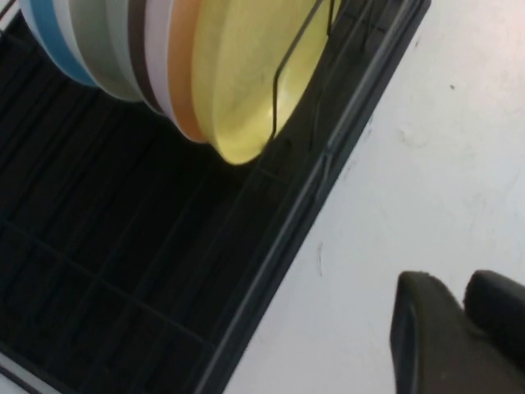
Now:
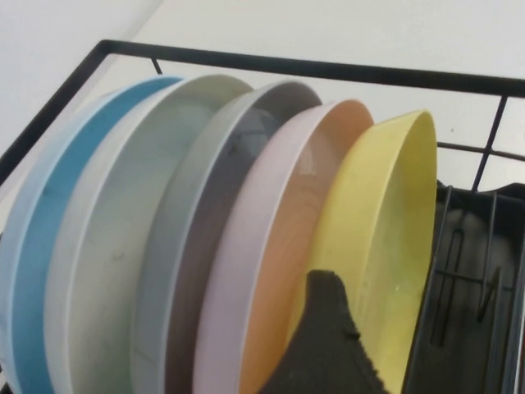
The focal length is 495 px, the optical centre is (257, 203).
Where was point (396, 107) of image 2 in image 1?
out of view
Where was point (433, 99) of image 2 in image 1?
out of view
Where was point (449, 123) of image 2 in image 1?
out of view
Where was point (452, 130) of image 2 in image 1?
out of view
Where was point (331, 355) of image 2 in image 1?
on the gripper
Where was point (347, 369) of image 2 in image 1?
on the gripper
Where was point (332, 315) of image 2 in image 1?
on the gripper
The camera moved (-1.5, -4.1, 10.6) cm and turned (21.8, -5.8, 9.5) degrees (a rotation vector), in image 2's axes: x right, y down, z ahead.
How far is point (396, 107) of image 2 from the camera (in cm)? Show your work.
Match in image 1: out of view, so can't triangulate
Depth by eye ~ 43.2 cm
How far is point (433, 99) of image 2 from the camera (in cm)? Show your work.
Match in image 1: out of view, so can't triangulate
Depth by eye ~ 42.5 cm
